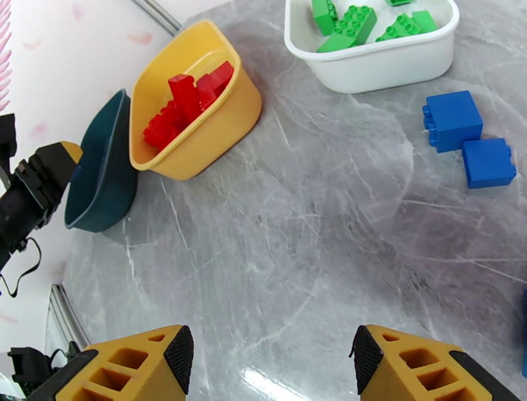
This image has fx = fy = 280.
[request] Should a centred tool travel away from or towards the left side of the frame to grab the dark teal dish at 103,185?
A: away from B: towards
[reply] B
[request] If the white dish at 374,66 were pushed directly away from the centre of the photo, which way would it move in the image, right or left?
A: left B: right
[reply] B
[request] Say the blue lego at 452,120 is blown rightward. Does it drift toward the middle or the edge of the image?
A: the edge B: the middle
[reply] A
